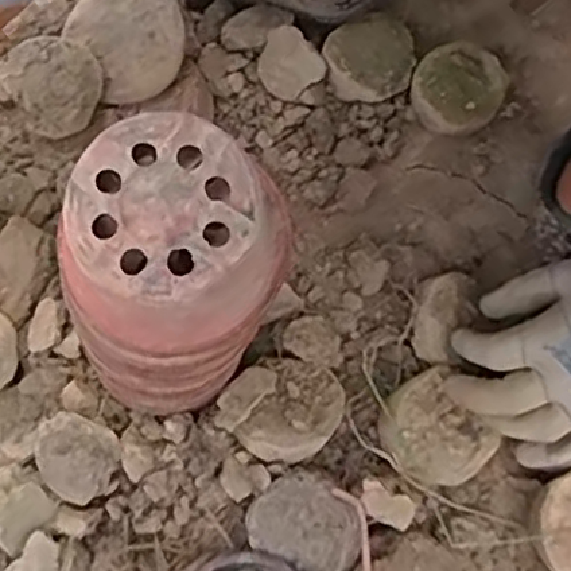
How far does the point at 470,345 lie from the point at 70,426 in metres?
0.254

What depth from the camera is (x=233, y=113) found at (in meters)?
0.602

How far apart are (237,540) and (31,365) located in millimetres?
177

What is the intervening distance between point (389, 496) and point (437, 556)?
45mm

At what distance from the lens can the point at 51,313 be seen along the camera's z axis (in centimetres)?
51.5

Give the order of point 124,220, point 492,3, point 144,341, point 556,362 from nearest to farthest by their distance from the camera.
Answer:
1. point 124,220
2. point 144,341
3. point 556,362
4. point 492,3

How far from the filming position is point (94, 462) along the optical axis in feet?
1.622

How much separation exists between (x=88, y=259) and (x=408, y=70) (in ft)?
1.280

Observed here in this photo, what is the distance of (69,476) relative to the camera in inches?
19.21

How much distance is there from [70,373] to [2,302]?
6.5 centimetres

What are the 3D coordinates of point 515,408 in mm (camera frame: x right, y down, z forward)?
(137, 72, 493)

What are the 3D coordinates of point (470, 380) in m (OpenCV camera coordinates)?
(0.115, 0.058, 0.508)

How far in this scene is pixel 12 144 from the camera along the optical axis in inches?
22.68

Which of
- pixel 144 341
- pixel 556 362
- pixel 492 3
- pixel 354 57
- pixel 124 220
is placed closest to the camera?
pixel 124 220

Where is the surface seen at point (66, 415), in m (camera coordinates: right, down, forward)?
(-0.136, 0.080, 0.498)

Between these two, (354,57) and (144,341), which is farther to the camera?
(354,57)

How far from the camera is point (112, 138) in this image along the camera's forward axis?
0.930 ft

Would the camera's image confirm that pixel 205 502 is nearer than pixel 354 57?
Yes

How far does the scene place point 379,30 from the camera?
23.23 inches

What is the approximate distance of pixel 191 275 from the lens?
10.98 inches

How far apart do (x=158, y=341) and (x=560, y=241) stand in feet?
0.971

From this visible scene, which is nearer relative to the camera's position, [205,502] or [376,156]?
[205,502]

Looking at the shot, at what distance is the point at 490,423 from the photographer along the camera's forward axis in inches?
20.23
